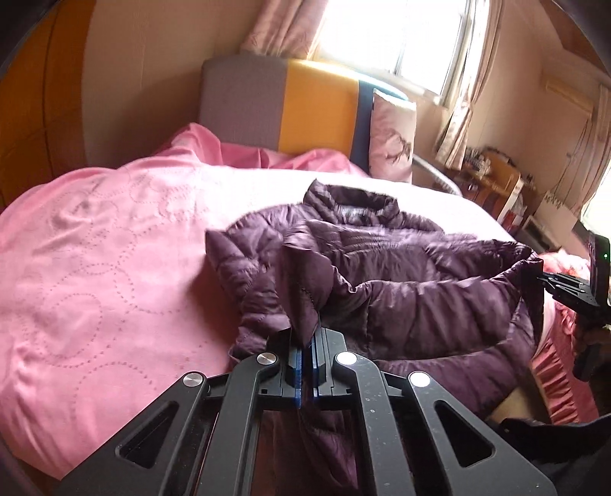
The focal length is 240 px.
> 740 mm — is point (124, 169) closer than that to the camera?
Yes.
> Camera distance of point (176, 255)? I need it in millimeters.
About 270 mm.
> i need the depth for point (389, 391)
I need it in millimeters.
About 69 mm.
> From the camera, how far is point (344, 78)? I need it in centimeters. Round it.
About 87 cm.
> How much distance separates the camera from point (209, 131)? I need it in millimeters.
About 773 mm.
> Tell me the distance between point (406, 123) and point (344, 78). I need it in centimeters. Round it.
About 38 cm.
